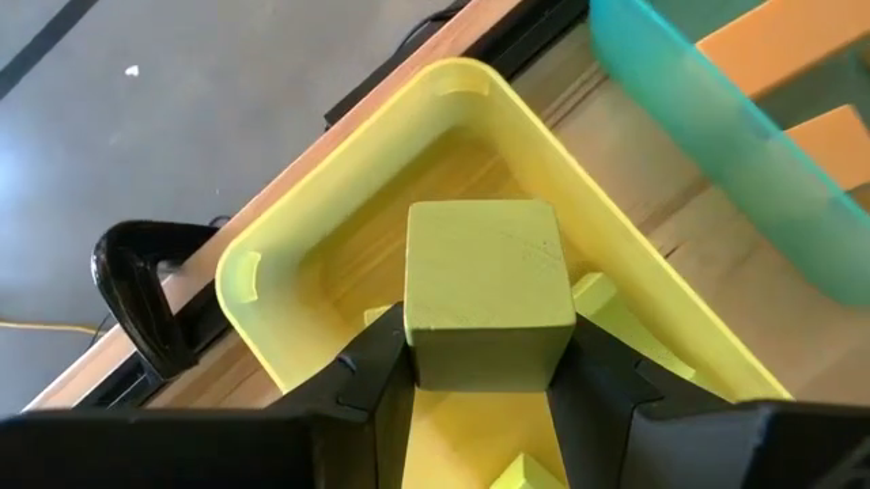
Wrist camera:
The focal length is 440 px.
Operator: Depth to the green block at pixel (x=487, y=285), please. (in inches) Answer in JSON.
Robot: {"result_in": 3.4}
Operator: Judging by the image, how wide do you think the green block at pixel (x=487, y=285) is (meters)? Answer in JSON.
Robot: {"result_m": 0.032}
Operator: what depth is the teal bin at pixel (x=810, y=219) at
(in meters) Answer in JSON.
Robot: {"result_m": 0.149}
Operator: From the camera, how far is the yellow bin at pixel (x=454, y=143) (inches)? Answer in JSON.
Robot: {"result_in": 8.1}
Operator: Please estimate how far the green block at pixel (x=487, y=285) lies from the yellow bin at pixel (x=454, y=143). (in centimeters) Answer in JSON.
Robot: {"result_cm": 13.2}
